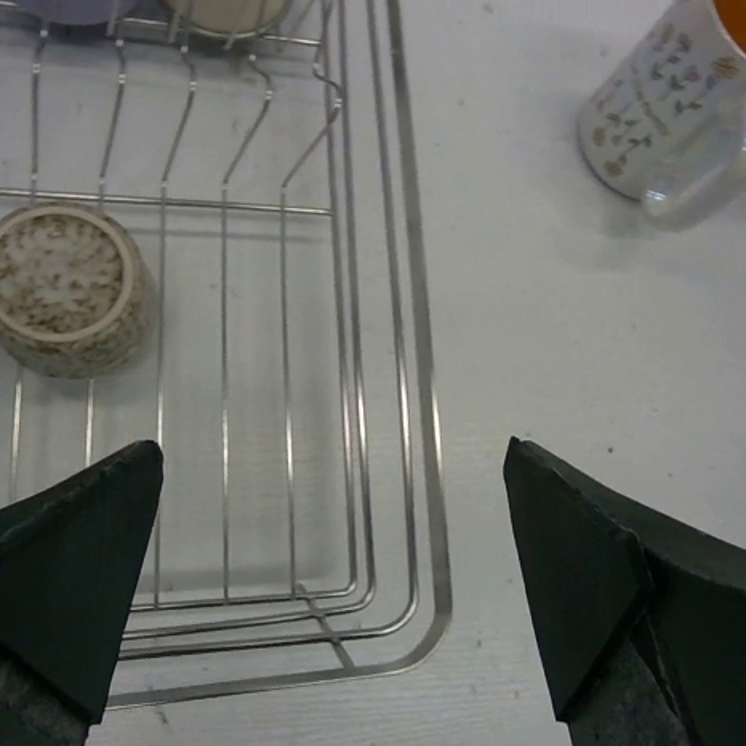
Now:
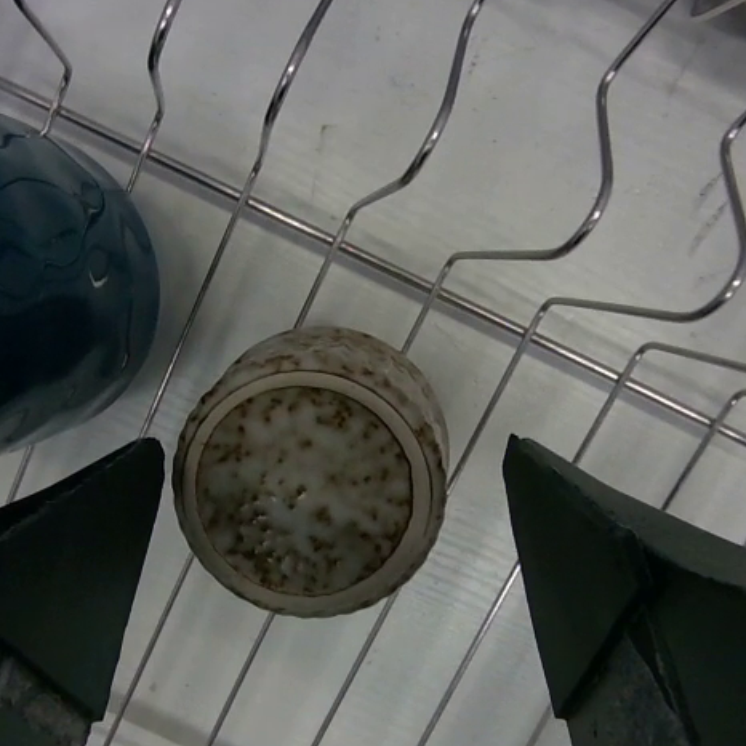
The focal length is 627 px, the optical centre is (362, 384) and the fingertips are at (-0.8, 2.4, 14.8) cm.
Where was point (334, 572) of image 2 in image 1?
[96, 311]
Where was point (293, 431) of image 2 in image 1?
[38, 247]
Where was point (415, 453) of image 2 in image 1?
[109, 229]
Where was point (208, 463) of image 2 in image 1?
out of view
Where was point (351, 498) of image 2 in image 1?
[87, 270]
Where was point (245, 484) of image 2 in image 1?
[22, 286]
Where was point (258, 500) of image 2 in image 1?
[34, 292]
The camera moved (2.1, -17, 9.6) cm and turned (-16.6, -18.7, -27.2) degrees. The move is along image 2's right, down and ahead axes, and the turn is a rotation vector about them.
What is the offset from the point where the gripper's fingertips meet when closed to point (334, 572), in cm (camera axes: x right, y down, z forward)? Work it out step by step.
In image 1: (96, 311)
Lens distortion: small
Without the rotation = (96, 311) rotated by (16.6, 18.7, 27.2) degrees = (401, 59)
Parallax in y = 59 - 572 = -513 px
Pixels from centre = 59 - 384 = -325 px
Depth = (focal length · move down - pixels from centre · move ahead) / parallax = (627 · (-17) - (-325) · 9.6) / (-513) = (-10659 - (-3120)) / (-513) = -7539 / (-513) = 14.7 cm
Right of the camera = (x - centre x) · depth / focal length = (334 - 362) · 14.7 / 627 = -0.7 cm
Down from the camera = (y - centre y) · depth / focal length = (572 - 384) · 14.7 / 627 = 4.4 cm
From the fingertips = (right, down, depth) - fingertips = (-0.7, 4.4, 14.7) - (-0.8, 2.4, 14.8) = (0.1, 2.0, -0.1) cm
Is that point where the fingertips would close? maybe
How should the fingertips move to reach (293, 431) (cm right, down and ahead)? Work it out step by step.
In image 1: (38, 247)
Lens distortion: small
Without the rotation = (38, 247) rotated by (16.6, 18.7, 27.2) degrees = (377, -32)
Parallax in y = -32 - 431 = -463 px
Pixels from centre = -32 - 384 = -416 px
Depth = (focal length · move down - pixels from centre · move ahead) / parallax = (627 · (-17) - (-416) · 9.6) / (-463) = (-10659 - (-3993.6)) / (-463) = -6665.4 / (-463) = 14.4 cm
Right of the camera = (x - centre x) · depth / focal length = (293 - 362) · 14.4 / 627 = -1.6 cm
Down from the camera = (y - centre y) · depth / focal length = (431 - 384) · 14.4 / 627 = 1.1 cm
From the fingertips = (right, down, depth) - fingertips = (-1.6, 1.1, 14.4) - (-0.8, 2.4, 14.8) = (-0.8, -1.3, -0.4) cm
Is that point where the fingertips would close? maybe
